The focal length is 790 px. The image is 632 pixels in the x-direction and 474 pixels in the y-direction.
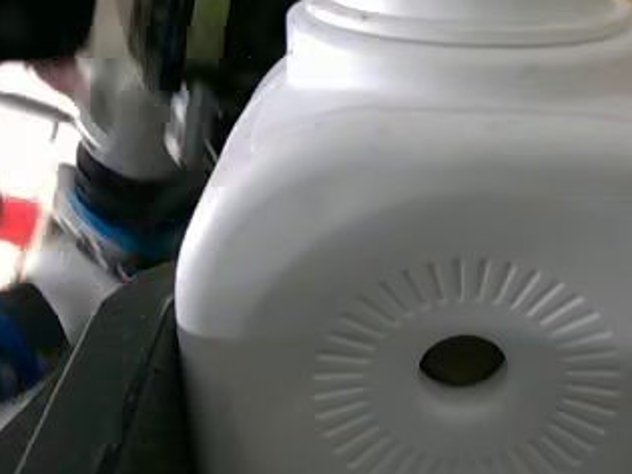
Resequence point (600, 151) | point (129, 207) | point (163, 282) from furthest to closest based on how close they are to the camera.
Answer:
point (129, 207)
point (163, 282)
point (600, 151)

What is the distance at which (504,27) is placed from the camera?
6.5cm

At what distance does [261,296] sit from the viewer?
2.80 inches

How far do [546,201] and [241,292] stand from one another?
0.03 m

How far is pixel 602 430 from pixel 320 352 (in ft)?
0.10

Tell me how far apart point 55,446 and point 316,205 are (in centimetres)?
2.8

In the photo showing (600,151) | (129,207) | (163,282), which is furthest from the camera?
(129,207)

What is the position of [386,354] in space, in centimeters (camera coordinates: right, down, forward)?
(0.7, 1.1, 7.6)

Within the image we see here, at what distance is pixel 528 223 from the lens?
0.219ft

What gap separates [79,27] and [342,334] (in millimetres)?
127

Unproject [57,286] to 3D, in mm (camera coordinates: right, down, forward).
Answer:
(-108, 20, 340)

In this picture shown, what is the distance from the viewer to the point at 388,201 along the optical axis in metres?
0.07

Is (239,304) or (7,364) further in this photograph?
(7,364)

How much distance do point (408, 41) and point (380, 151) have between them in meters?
0.01

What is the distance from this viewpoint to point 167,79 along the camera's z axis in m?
0.18

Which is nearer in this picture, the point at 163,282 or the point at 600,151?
the point at 600,151

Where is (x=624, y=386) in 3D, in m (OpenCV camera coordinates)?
(0.029, 0.014, 0.073)

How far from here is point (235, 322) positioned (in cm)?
7.3

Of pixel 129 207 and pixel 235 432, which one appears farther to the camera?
pixel 129 207

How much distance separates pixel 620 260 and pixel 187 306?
40mm

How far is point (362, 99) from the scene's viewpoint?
0.228ft

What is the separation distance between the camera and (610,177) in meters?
0.07

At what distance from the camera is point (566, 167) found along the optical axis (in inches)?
2.55
